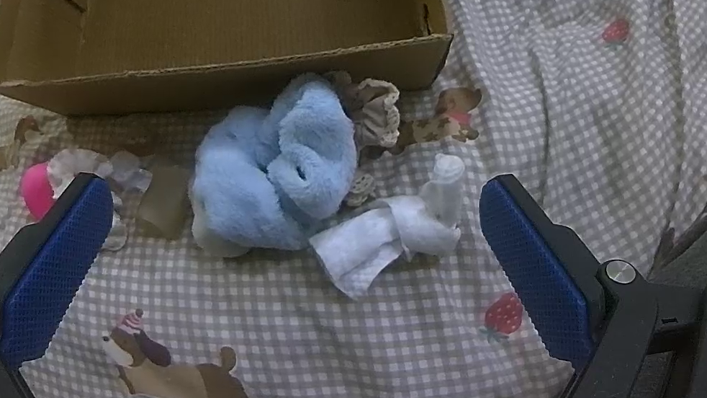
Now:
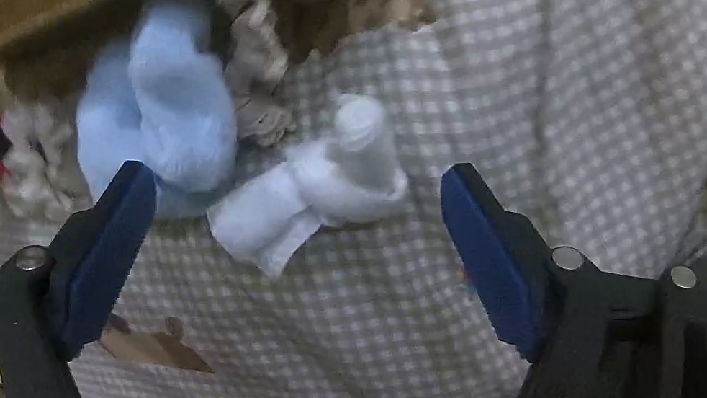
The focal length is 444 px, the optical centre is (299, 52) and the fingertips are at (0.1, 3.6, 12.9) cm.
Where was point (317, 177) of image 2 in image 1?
[407, 213]
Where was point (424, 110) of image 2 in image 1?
[469, 190]
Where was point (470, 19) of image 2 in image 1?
[501, 136]
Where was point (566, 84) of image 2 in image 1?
[558, 184]
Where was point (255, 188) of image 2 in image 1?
[354, 223]
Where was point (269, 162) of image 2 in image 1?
[362, 211]
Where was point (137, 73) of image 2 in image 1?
[294, 121]
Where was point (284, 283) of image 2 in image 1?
[354, 310]
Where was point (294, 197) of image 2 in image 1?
[386, 230]
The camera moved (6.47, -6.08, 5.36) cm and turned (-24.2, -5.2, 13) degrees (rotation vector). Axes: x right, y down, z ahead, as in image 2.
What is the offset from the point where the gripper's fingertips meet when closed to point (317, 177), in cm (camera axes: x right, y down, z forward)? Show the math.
Same point in image 1: (407, 213)
Lens distortion: small
Without the rotation = (407, 213) rotated by (24.2, 5.2, -13) degrees = (457, -10)
Parallax in y = -10 - 177 = -187 px
Pixels from centre = -10 - 52 = -62 px
Depth = (focal length · move down - pixels from centre · move ahead) / parallax = (444 · (-6.08) - (-62) · 5.36) / (-187) = (-2699.52 - (-332.32)) / (-187) = -2367.2 / (-187) = 12.7 cm
Right of the camera = (x - centre x) · depth / focal length = (317 - 299) · 12.7 / 444 = 0.5 cm
Down from the camera = (y - centre y) · depth / focal length = (177 - 52) · 12.7 / 444 = 3.6 cm
Offset = (right, down, depth) - fingertips = (0.5, 3.6, 12.7) - (0.1, 3.6, 12.9) = (0.4, 0.0, -0.2) cm
Between the fingers? yes
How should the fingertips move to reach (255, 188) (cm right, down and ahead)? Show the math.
Same point in image 1: (354, 223)
Lens distortion: small
Without the rotation = (354, 223) rotated by (24.2, 5.2, -13) degrees = (406, 10)
Parallax in y = 10 - 188 = -178 px
Pixels from centre = 10 - 52 = -42 px
Depth = (focal length · move down - pixels from centre · move ahead) / parallax = (444 · (-6.08) - (-42) · 5.36) / (-178) = (-2699.52 - (-225.12)) / (-178) = -2474.4 / (-178) = 13.9 cm
Right of the camera = (x - centre x) · depth / focal length = (255 - 299) · 13.9 / 444 = -1.4 cm
Down from the camera = (y - centre y) · depth / focal length = (188 - 52) · 13.9 / 444 = 4.3 cm
Offset = (right, down, depth) - fingertips = (-1.4, 4.3, 13.9) - (0.1, 3.6, 12.9) = (-1.5, 0.7, 1.0) cm
Between the fingers? maybe
